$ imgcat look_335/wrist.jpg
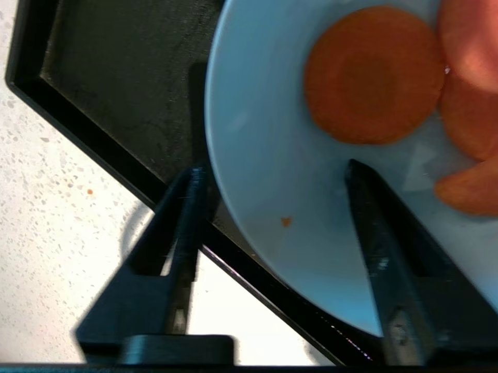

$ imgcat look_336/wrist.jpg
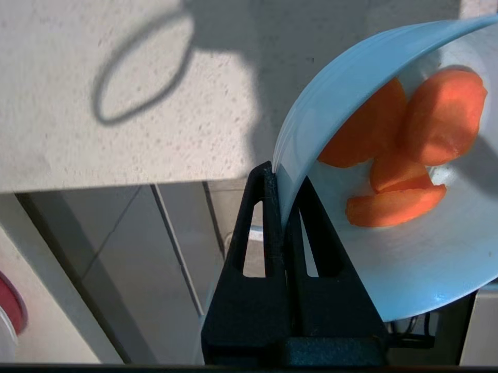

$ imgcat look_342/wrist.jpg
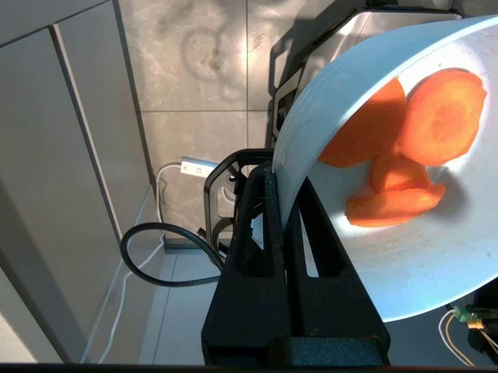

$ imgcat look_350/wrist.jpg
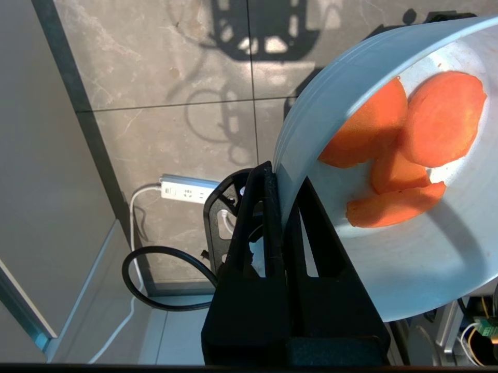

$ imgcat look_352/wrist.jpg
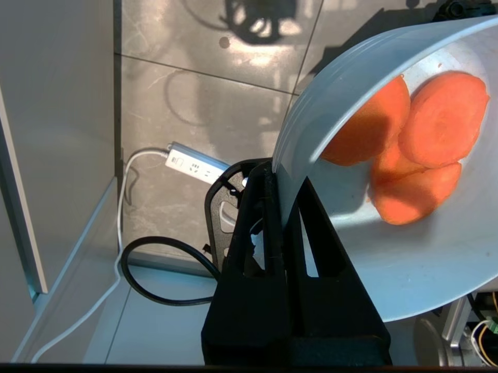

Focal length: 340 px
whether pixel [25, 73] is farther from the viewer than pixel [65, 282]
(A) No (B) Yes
A
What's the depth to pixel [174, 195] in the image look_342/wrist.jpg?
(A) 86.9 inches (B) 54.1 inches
B
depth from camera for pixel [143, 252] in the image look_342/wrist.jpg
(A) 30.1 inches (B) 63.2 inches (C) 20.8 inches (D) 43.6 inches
D
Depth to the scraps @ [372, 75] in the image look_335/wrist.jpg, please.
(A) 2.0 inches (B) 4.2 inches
B
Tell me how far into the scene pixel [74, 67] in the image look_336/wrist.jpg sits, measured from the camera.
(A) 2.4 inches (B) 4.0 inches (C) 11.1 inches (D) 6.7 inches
C
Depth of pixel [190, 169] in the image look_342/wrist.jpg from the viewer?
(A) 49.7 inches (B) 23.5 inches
A
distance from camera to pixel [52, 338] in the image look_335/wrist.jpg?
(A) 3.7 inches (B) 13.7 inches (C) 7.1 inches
B
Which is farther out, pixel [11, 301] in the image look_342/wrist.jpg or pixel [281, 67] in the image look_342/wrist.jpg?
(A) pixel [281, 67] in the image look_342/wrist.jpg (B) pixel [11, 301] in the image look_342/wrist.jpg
A
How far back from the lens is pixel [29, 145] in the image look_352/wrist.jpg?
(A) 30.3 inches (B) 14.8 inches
B
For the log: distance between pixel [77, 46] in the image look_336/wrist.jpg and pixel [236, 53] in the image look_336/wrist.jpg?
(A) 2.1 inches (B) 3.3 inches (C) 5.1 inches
C
